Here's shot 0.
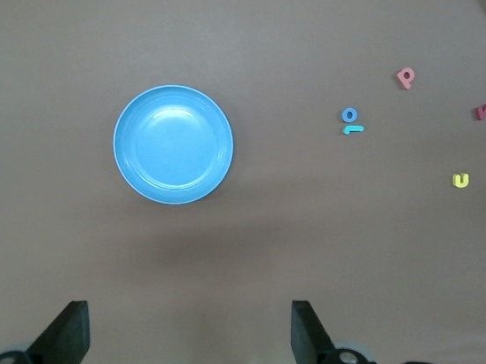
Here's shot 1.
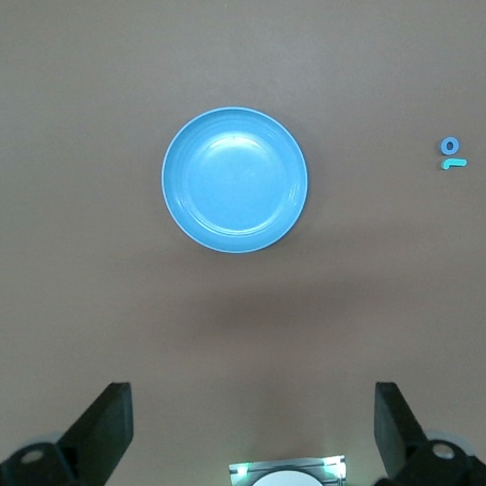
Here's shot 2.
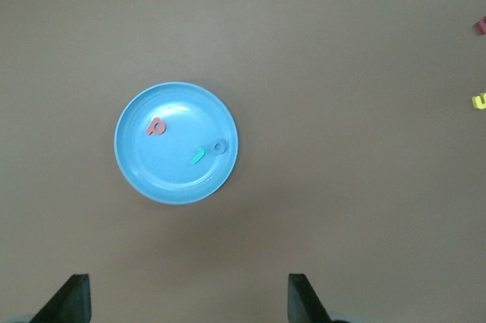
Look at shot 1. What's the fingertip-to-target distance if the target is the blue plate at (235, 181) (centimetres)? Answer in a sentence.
From the end effector fingertips to the blue plate at (235, 181) it is 43.7 cm.
